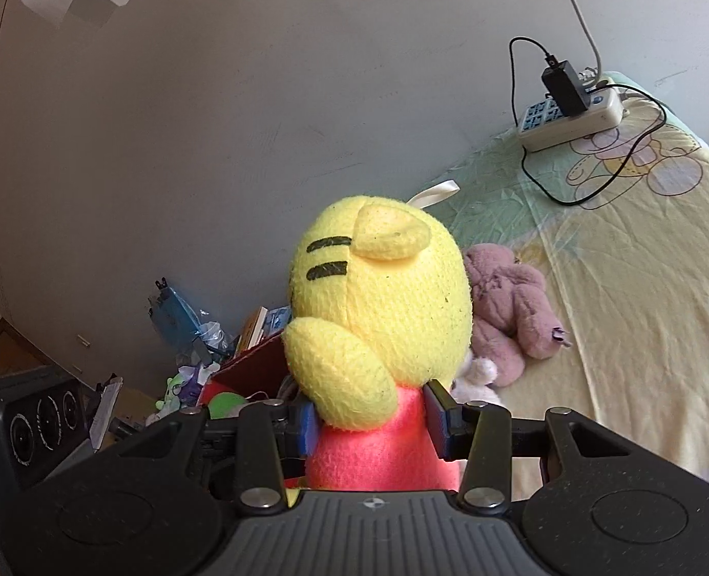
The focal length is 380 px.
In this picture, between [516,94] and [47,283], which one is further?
[47,283]

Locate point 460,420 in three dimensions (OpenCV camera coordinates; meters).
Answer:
(0.029, 0.037, 0.099)

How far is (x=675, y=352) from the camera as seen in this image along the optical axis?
0.197 m

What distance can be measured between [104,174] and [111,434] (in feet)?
3.032

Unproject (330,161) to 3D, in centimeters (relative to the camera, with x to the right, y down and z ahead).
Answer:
(-4.8, -24.6, 71.7)

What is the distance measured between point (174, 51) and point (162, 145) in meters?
0.232

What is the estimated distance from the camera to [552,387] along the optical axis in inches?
10.67

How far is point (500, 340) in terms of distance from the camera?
302 millimetres

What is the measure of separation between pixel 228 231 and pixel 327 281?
836 mm

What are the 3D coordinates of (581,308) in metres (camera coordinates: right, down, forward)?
(0.198, 0.018, 0.293)

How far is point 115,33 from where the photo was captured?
547 mm

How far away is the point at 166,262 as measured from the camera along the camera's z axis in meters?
1.028

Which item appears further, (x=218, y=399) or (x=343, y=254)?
(x=218, y=399)

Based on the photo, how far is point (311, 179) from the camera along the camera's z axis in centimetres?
75.4

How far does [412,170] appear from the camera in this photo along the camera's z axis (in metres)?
0.696

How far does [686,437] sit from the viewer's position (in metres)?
0.158

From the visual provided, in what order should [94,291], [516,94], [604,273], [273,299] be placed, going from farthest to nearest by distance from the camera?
1. [94,291]
2. [273,299]
3. [516,94]
4. [604,273]

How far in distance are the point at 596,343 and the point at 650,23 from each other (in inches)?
22.67

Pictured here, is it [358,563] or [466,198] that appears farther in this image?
[466,198]

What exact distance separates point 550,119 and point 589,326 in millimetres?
325

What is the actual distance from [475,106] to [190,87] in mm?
547

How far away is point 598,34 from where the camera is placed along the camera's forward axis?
1.380ft

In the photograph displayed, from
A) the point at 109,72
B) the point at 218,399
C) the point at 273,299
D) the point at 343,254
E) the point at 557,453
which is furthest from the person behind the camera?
the point at 273,299
